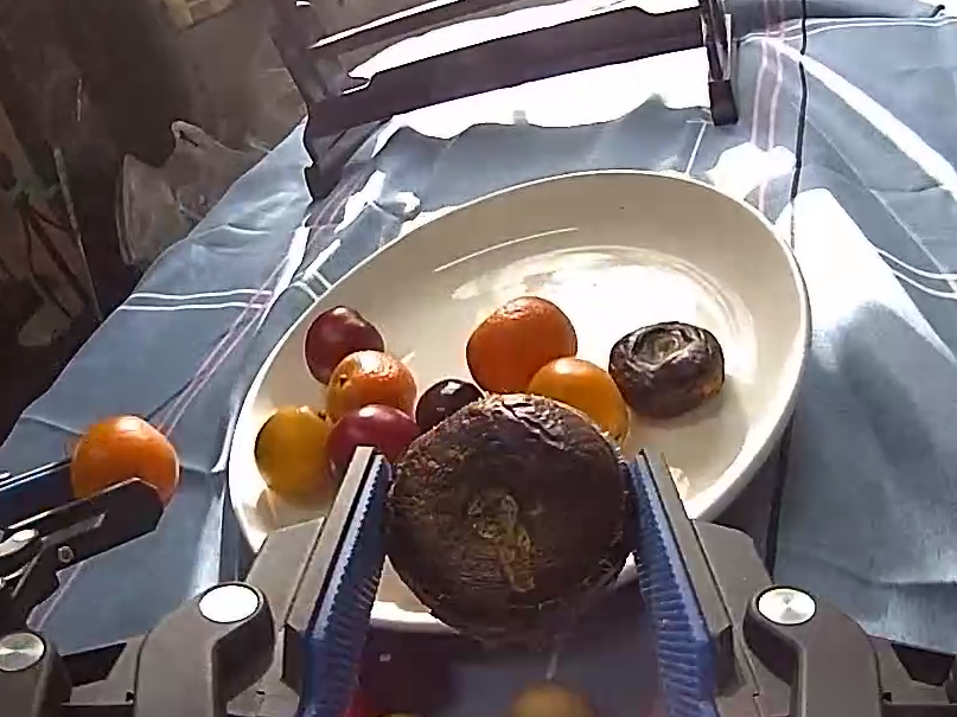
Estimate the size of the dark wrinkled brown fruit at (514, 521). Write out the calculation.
Real size ≈ 3.8 cm
Opposite edges: (439, 423), (577, 603)
Size in pixels = √((577 − 439)² + (603 − 423)²) = 227 px
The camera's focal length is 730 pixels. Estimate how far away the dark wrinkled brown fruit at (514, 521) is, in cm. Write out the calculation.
Distance from the camera = focal length × real size / size in pixels = 730 × 3.8 / 227 = 12.2 cm
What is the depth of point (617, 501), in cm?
11.4
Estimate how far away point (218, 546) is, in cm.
31.0
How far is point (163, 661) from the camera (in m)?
0.067
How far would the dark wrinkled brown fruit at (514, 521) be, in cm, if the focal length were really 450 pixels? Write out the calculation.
Distance from the camera = focal length × real size / size in pixels = 450 × 3.8 / 227 = 7.5 cm
